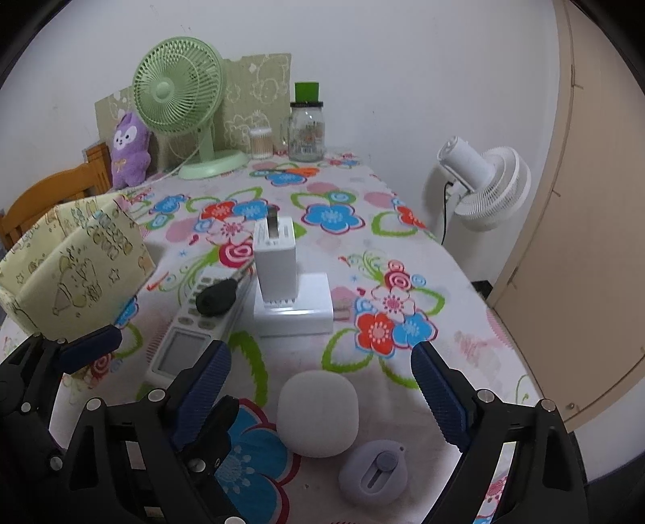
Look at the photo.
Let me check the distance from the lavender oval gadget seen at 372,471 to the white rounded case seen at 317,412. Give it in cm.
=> 4.7
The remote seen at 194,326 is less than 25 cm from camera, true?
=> Yes.
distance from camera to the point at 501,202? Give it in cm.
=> 46.7
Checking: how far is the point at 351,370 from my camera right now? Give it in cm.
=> 15.9
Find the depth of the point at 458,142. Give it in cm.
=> 49.3
